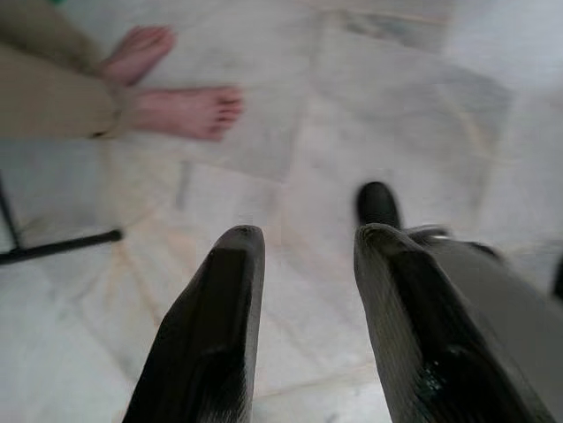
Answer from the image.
Prompt: Determine whether the spot at pixel (69, 353) or the spot at pixel (351, 321) is closer to the camera.
(A) the spot at pixel (351, 321) (B) the spot at pixel (69, 353)
Response: A

Prompt: What's the straight distance from the spot at pixel (351, 321) over to the spot at pixel (38, 326)?
(A) 16.5 centimeters (B) 34.4 centimeters (C) 71.7 centimeters (D) 7.9 centimeters
Response: C

Prompt: In three-dimensional space, how far apart are the spot at pixel (379, 238) and the spot at pixel (422, 279)?
Response: 2.0 centimeters.

